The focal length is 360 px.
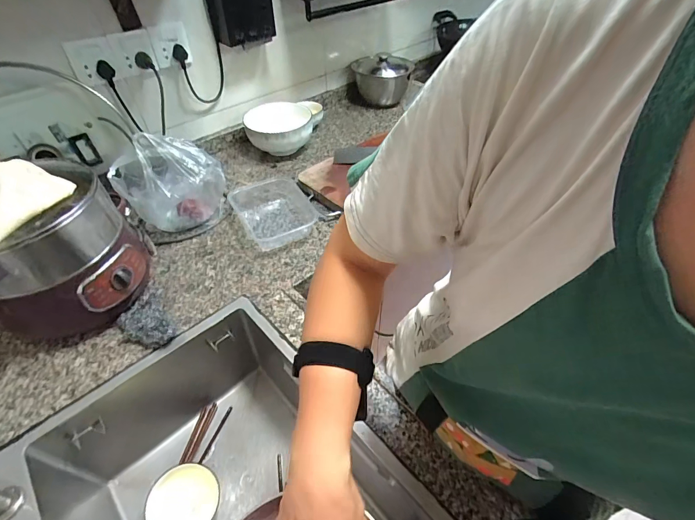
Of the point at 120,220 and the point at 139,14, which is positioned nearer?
the point at 120,220

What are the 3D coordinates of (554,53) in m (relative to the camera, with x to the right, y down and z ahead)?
(0.105, -0.105, 0.181)

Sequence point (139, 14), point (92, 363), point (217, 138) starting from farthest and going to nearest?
1. point (217, 138)
2. point (139, 14)
3. point (92, 363)

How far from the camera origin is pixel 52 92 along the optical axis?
748 millimetres

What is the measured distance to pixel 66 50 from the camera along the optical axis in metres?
0.755

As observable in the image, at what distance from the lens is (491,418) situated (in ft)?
1.104

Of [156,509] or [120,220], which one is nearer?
[156,509]

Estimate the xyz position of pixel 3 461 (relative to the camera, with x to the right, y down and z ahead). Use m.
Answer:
(-0.476, 0.279, 0.493)

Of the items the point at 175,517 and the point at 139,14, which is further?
the point at 139,14

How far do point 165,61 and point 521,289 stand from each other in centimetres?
98.8

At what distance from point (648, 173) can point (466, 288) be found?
0.438 feet

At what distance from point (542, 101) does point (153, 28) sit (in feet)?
3.207

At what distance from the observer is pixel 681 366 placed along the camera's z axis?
194mm

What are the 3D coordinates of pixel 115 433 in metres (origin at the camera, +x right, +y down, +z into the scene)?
(-0.430, 0.322, 0.661)

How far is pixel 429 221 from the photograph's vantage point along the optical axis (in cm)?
27.2

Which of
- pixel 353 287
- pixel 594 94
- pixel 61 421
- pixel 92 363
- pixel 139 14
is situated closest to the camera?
pixel 594 94

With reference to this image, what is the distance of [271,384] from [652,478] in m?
0.680

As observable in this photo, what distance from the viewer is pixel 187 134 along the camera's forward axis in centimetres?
100.9

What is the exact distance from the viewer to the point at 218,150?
3.589ft

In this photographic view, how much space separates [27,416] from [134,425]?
7.31 inches

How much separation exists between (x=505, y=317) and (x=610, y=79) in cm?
15.4

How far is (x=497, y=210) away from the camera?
235 mm

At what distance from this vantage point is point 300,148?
1.071 meters
